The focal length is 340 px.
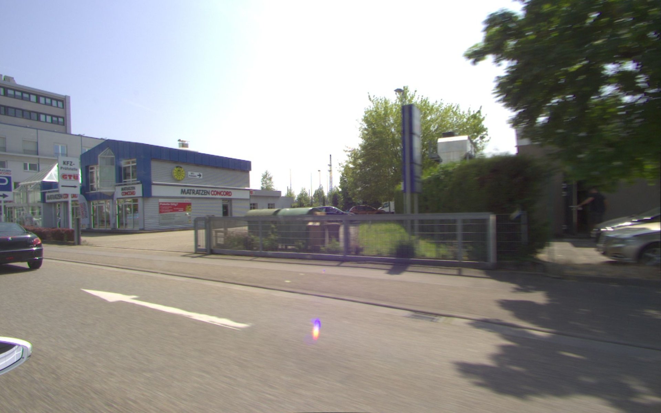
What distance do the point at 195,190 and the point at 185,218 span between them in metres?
2.58

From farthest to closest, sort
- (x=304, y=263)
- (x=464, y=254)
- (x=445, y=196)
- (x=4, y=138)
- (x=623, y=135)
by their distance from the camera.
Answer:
(x=4, y=138), (x=445, y=196), (x=304, y=263), (x=464, y=254), (x=623, y=135)

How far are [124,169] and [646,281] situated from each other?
3164 centimetres

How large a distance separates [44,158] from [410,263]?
6410 cm

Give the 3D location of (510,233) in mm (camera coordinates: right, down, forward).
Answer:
(4170, 472, 7876)

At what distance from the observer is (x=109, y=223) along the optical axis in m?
31.3

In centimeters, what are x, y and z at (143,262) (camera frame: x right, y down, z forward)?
(-584, 149, 1050)

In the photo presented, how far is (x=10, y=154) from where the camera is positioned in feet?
159

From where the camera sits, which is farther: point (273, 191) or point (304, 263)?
point (273, 191)

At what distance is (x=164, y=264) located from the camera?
9.95m

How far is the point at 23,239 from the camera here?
9.00 metres

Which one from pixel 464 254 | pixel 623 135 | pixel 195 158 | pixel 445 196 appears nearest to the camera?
pixel 623 135

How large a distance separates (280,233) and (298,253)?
31.7 inches

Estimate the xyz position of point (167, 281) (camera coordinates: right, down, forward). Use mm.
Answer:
(-3758, 1522, 7763)

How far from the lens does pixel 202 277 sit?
26.5 feet

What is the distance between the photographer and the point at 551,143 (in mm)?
7897

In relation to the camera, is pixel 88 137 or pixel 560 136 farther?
pixel 88 137

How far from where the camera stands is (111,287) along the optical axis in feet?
23.9

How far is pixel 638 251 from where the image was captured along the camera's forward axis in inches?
287

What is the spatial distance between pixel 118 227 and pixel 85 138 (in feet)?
129

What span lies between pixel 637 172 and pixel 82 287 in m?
12.4

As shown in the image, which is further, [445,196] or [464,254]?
[445,196]

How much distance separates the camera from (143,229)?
2617 cm
